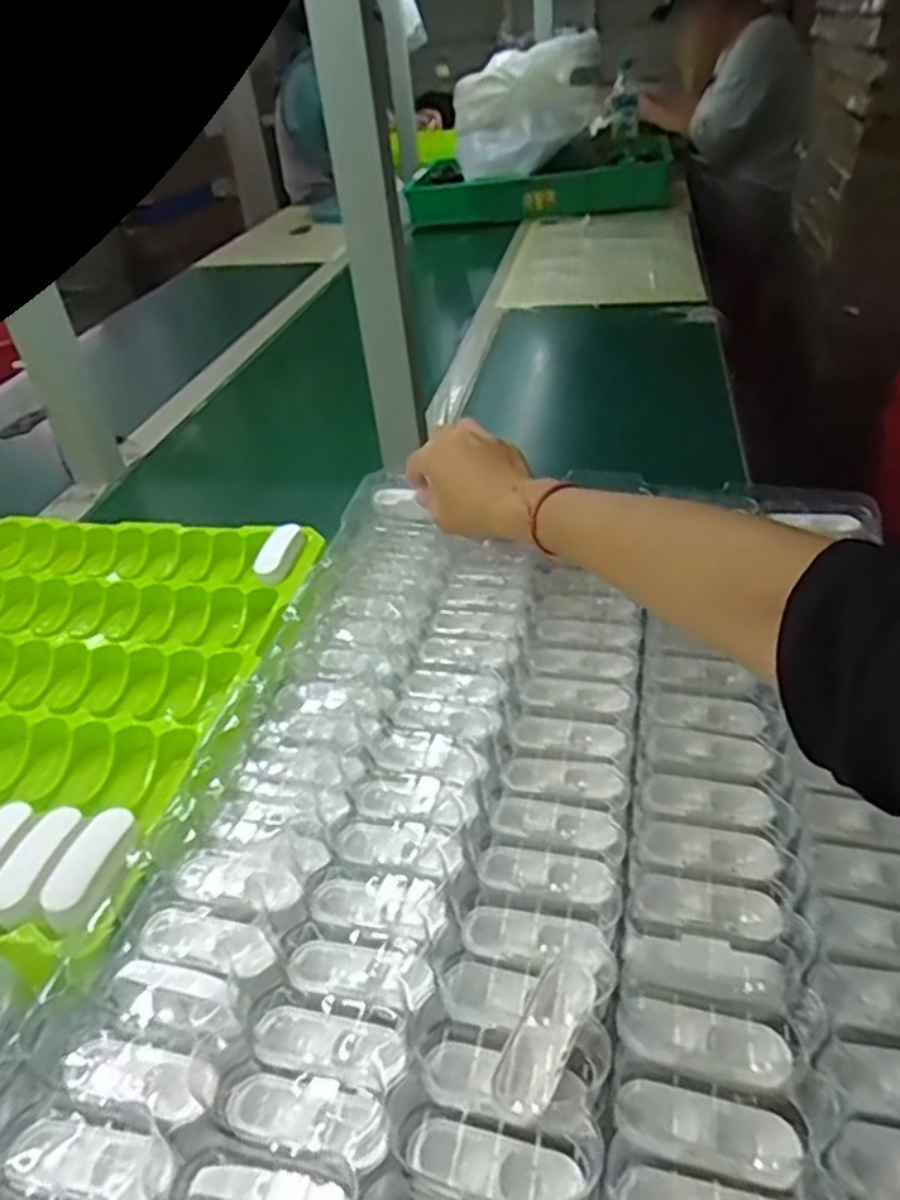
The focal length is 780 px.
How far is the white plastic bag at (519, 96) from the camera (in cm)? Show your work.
Opposite edges: (595, 30), (466, 180)
Physical size ≈ 39.9 cm
Size in pixels = √((595 - 466)² + (180 - 30)²) = 198 px
Depth = focal length × physical size / size in pixels = 780 × 39.9 / 198 = 157.2 cm
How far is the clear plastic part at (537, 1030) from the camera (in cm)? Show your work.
Opposite edges: (577, 963), (509, 1116)
Physical size ≈ 6.7 cm
Size in pixels = √((577 - 509)² + (1116 - 963)²) = 167 px
Depth = focal length × physical size / size in pixels = 780 × 6.7 / 167 = 31.3 cm
